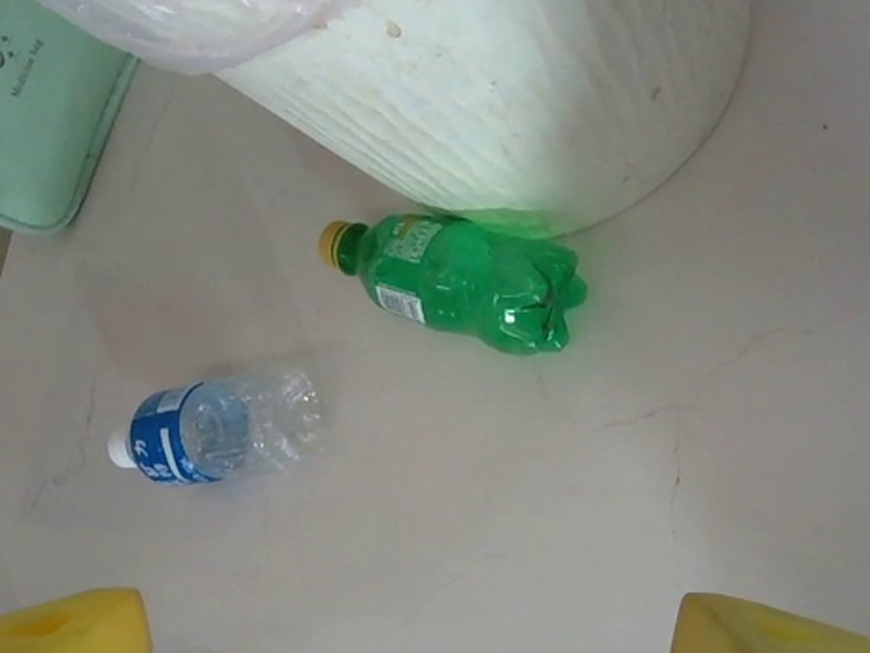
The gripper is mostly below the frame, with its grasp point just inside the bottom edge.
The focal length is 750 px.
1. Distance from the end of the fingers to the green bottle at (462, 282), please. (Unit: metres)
0.288
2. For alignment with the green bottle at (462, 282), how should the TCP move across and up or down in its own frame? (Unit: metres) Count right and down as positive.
[0.026, 0.060]
